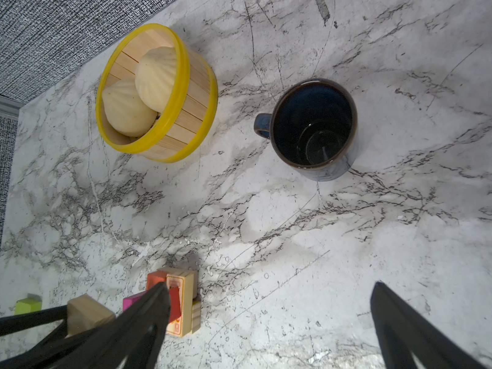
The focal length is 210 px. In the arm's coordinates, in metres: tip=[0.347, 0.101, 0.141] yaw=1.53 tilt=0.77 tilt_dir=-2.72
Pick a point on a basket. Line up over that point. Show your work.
Basket: pixel (195, 95)
Spot straight below the gripper: (319, 255)
Gap right in the picture: about -0.134 m
Gap up in the picture: about 0.176 m
Picture right, in the arm's axes = (cos(yaw), sin(yaw)) = (cos(1.53), sin(1.53)) = (0.041, 0.999)
Picture up, in the arm's axes = (-sin(yaw), cos(yaw)) = (-0.999, 0.041)
Move = gap right * picture right + gap up * picture up = -0.134 * (0.041, 0.999) + 0.176 * (-0.999, 0.041) = (-0.181, -0.127) m
Goal = tip + move = (0.347, 0.101) + (-0.181, -0.127) = (0.166, -0.026) m
Length of the move = sqrt((-0.181)^2 + (-0.127)^2) = 0.221 m
Already lined up (within 0.02 m)? 0.221 >= 0.02, so no
